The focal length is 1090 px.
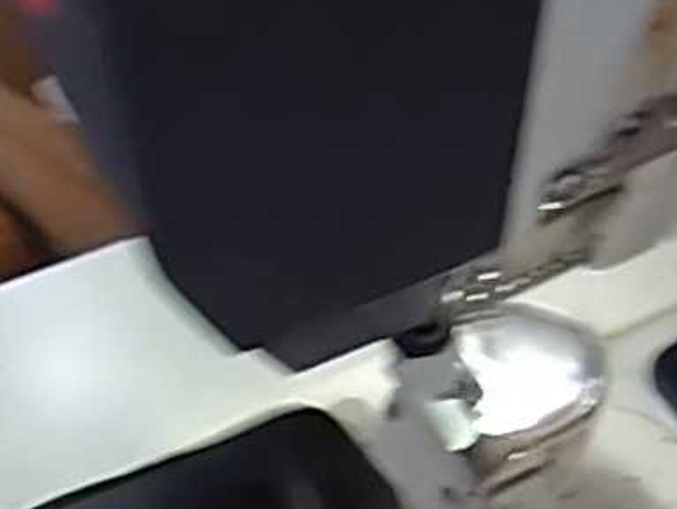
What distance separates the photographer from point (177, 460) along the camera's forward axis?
240mm

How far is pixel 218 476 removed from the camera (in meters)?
0.234

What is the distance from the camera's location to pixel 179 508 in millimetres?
227

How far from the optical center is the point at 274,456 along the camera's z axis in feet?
0.780

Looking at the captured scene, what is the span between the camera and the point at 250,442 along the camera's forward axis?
0.242m
